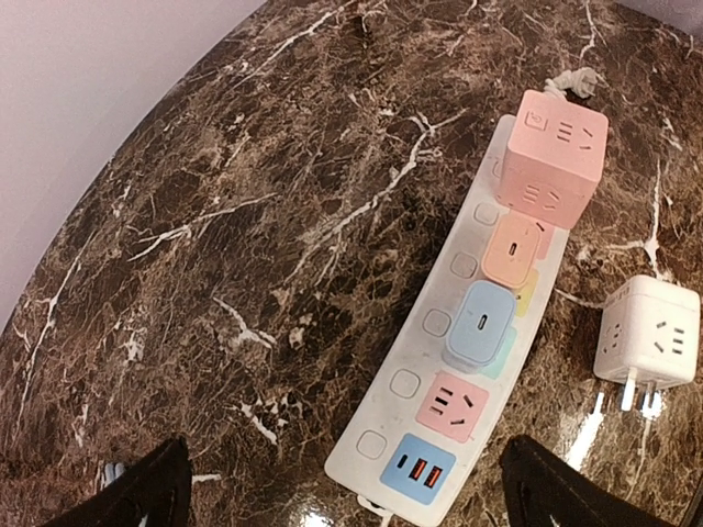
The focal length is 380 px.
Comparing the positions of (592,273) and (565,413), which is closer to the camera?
(565,413)

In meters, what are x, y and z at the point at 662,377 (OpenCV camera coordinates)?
(0.186, 0.065, 0.156)

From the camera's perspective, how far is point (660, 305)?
0.541ft

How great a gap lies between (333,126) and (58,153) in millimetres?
365

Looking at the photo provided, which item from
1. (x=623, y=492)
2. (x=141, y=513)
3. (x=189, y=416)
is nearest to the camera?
(x=141, y=513)

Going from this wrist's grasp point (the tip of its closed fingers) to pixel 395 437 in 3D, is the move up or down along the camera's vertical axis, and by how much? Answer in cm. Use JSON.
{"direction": "down", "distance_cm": 4.6}

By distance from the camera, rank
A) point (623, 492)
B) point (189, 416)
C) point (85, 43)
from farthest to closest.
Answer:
point (85, 43) → point (189, 416) → point (623, 492)

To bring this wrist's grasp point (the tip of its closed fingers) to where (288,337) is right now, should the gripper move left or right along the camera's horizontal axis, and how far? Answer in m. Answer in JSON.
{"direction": "left", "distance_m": 0.042}

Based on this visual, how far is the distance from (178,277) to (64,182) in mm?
273

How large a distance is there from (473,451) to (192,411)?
208 mm

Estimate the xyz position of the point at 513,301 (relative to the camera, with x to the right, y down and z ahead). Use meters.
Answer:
(0.086, 0.018, 0.176)

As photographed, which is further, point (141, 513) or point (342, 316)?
point (342, 316)

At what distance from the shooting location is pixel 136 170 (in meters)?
0.40

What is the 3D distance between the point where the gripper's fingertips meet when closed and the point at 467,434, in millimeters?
128

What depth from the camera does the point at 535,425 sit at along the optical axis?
0.21m

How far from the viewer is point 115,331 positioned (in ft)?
1.03

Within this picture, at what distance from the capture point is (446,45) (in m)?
0.37

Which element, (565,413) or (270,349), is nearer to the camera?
(565,413)

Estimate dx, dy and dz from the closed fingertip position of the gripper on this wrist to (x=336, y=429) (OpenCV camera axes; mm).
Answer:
(-6, 58, 146)

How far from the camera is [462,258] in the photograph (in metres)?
0.23

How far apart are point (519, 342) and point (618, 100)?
0.29m

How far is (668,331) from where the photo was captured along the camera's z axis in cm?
15.8

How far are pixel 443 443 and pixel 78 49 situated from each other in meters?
0.56

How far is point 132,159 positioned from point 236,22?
0.29 meters

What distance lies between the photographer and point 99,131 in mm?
419

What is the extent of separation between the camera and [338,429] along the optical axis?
0.24 meters

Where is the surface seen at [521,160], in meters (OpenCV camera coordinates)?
(0.102, -0.060, 0.194)
